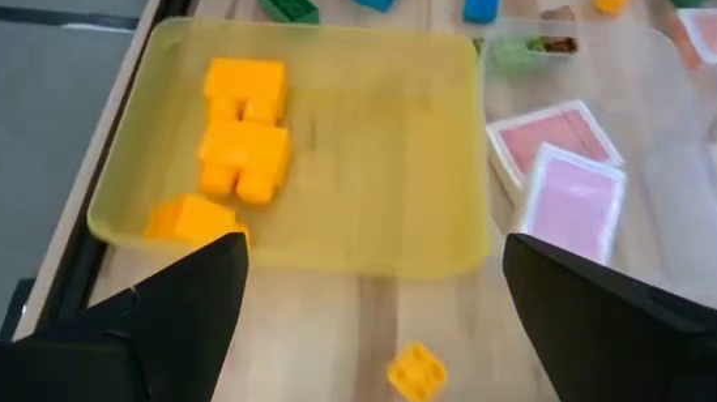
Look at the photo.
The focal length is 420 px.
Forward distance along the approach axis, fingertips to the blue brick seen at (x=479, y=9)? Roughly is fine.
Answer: Roughly 0.35 metres.
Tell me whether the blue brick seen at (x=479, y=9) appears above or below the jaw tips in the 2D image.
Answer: Above.
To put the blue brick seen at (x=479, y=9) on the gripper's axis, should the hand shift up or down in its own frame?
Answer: Up.
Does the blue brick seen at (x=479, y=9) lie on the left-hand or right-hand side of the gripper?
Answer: Right.
